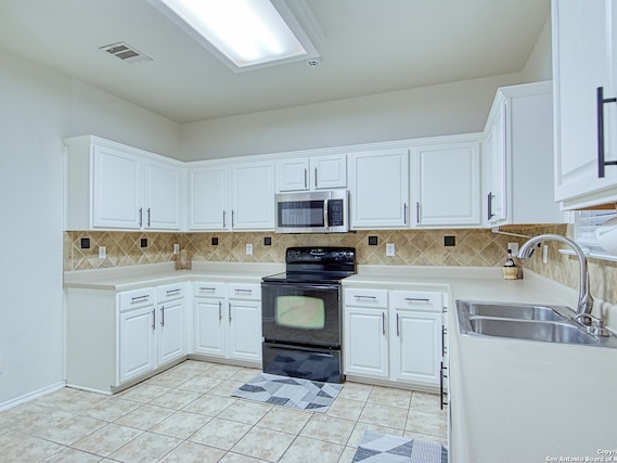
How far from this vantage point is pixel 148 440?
2200 mm

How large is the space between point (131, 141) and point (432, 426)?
12.0ft

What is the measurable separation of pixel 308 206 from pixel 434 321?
1.45 meters

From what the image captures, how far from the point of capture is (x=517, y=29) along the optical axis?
2.48 m

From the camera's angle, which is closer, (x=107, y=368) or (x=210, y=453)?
(x=210, y=453)

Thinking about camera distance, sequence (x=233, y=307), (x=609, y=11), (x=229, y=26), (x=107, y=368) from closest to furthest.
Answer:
(x=609, y=11), (x=229, y=26), (x=107, y=368), (x=233, y=307)

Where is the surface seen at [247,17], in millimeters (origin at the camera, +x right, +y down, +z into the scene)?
(-328, -1149, 1953)

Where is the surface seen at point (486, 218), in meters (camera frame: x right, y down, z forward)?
(1.40, -0.10, 2.90)

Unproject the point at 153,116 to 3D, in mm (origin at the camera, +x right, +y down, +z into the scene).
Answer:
(-1729, -1280, 4015)

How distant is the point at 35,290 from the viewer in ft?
9.20

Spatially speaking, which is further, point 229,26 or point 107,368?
point 107,368

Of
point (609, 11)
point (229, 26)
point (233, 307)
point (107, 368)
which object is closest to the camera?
point (609, 11)

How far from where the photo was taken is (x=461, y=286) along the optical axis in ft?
8.62

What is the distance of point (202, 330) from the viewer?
11.7ft

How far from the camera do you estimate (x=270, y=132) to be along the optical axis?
13.1 feet

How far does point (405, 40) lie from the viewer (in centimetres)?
259

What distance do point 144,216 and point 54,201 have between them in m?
0.72

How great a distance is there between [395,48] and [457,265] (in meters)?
1.90

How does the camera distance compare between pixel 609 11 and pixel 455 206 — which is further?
pixel 455 206

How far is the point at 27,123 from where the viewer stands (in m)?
2.76

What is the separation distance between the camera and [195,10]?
1.88 m

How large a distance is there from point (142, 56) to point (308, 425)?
2.90 metres

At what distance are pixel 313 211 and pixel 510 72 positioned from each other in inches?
80.7
